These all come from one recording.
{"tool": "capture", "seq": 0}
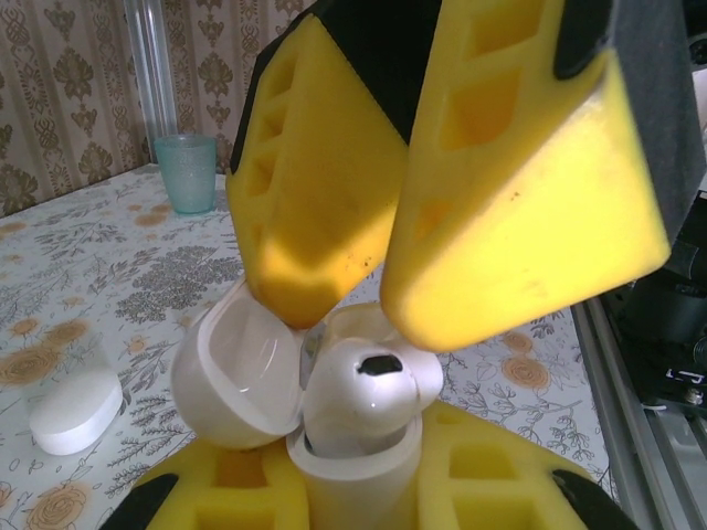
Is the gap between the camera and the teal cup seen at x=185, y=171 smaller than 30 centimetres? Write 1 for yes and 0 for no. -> 0
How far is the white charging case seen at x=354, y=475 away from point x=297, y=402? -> 1.5 centimetres
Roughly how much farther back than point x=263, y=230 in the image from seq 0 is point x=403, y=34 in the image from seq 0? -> 2.3 centimetres
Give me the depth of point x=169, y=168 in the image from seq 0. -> 56.2 centimetres
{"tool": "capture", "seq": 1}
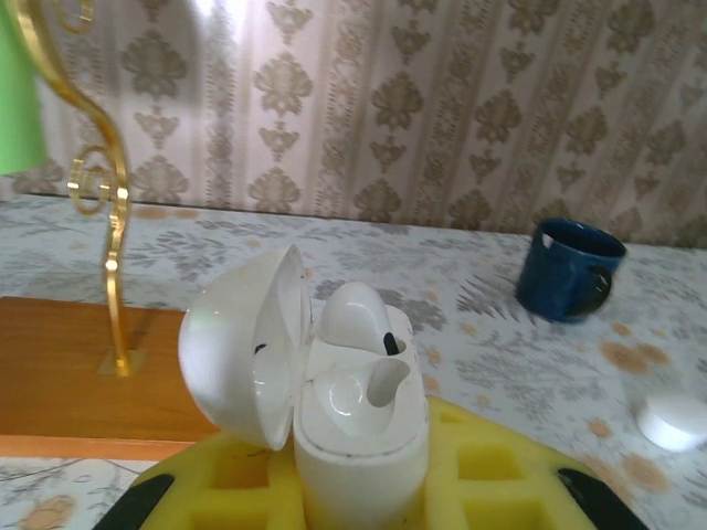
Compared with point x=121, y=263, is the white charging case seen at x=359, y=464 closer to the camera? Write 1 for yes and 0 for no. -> 1
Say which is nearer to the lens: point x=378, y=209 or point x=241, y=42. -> Point x=241, y=42
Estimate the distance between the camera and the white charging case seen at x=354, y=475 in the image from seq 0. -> 5.8 centimetres
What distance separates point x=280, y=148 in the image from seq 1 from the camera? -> 54.3 centimetres
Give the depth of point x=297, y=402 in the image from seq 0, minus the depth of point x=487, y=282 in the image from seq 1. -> -43.4 centimetres
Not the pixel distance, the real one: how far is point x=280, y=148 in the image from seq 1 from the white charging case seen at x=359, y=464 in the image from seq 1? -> 52.7 centimetres
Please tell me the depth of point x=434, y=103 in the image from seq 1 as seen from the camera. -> 54.9 centimetres
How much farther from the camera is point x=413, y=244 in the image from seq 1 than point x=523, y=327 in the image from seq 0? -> 14.2 centimetres
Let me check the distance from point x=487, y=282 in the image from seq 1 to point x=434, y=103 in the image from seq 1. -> 23.8 centimetres
